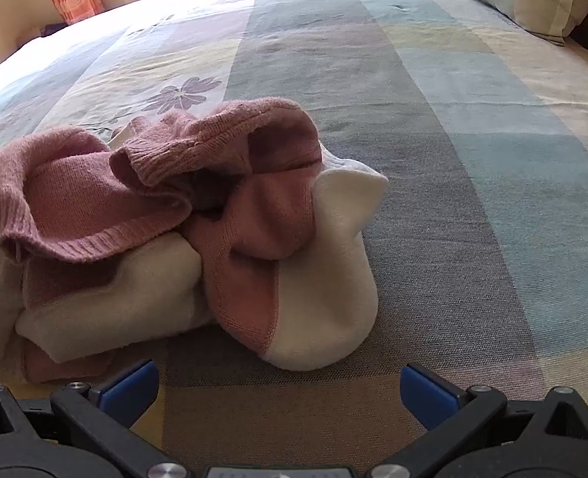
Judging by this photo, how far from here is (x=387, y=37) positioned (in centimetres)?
54.4

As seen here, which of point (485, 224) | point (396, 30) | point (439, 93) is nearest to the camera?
point (485, 224)

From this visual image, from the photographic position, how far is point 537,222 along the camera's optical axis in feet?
0.881

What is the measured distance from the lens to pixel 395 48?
51.4 centimetres

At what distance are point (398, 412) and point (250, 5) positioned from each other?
0.918 metres

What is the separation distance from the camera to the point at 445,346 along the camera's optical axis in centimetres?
21.6

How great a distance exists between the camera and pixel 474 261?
253 millimetres

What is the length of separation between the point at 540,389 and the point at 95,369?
290 millimetres

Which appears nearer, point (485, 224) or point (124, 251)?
point (124, 251)

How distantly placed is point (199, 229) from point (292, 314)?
0.071m

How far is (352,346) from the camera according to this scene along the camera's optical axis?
0.687ft

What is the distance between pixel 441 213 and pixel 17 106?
0.859 metres

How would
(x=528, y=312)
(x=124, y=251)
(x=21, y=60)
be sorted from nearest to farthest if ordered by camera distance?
(x=124, y=251) < (x=528, y=312) < (x=21, y=60)

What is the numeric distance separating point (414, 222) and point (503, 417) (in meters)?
0.219

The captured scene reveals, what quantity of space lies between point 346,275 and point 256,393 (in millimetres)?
88

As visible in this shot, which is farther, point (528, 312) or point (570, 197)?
point (570, 197)

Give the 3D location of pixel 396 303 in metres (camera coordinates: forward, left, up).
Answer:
(0.240, -0.068, -0.042)

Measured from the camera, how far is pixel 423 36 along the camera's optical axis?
546 mm

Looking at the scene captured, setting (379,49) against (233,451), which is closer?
(233,451)

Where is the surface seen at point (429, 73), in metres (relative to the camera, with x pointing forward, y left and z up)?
(0.449, -0.181, 0.224)

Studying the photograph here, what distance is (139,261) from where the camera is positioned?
18.4 cm

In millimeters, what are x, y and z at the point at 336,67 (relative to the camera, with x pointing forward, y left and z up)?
(480, -58, 236)

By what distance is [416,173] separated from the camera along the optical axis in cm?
31.9
